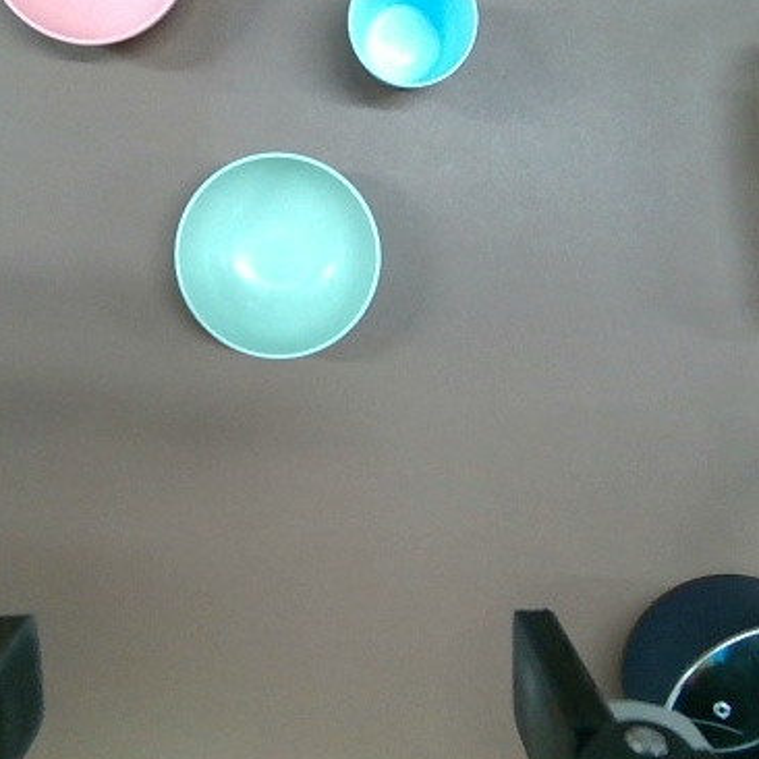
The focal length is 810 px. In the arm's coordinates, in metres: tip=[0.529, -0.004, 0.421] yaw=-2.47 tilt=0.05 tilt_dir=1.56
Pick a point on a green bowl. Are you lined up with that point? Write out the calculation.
Green bowl: at (278, 254)
Where the gripper would land: (329, 327)
Gap right in the image ≈ -0.036 m
Gap up in the image ≈ 0.050 m
Image right, in the arm's axes = (cos(yaw), sin(yaw)) = (cos(-2.47), sin(-2.47)) = (-0.783, -0.622)
Image up, in the arm's axes = (-sin(yaw), cos(yaw)) = (0.622, -0.783)
Move = gap right · image right + gap up · image up = -0.036 · (-0.783, -0.622) + 0.050 · (0.622, -0.783) = (0.059, -0.017) m
Target = tip + move = (0.529, -0.004) + (0.059, -0.017) = (0.588, -0.021) m
Length of the move = √(0.059² + (-0.017)²) = 0.061 m
Lined up (within 0.02 m)? 0.061 ≥ 0.02, so no
